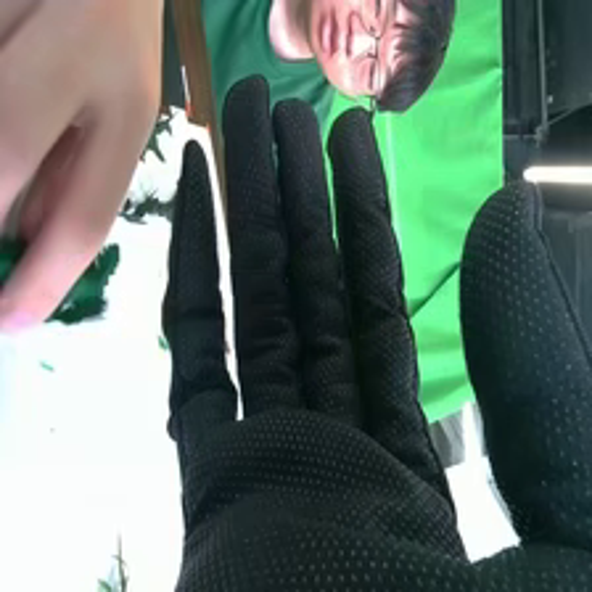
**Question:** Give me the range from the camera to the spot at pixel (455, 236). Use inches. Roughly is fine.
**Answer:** Looks like 40 in.

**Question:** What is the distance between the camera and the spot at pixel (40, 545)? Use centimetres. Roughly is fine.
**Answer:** 14 cm from the camera.

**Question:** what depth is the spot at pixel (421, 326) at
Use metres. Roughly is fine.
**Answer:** Roughly 1.07 m.

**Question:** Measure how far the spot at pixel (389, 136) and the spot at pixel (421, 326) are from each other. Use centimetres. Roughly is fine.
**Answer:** Looks like 40 cm.

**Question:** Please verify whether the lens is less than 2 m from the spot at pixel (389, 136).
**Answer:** yes

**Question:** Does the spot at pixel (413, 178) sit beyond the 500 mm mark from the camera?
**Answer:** yes

